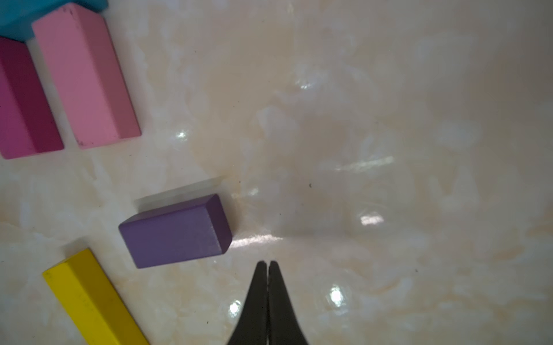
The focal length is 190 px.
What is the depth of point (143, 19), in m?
0.099
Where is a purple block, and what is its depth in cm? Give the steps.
Location: (183, 231)
Endpoints: (127, 246), (227, 221)
Span in pixels = √((227 - 127)² + (246 - 221)²) = 103 px
Actual span ≈ 6.0 cm
Distance from the camera = focal length × actual span / span in pixels = 190 × 6.0 / 103 = 11.1 cm
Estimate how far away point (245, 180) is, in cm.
10.9
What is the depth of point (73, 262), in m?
0.129
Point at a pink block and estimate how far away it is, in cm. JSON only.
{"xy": [72, 34], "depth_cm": 9.1}
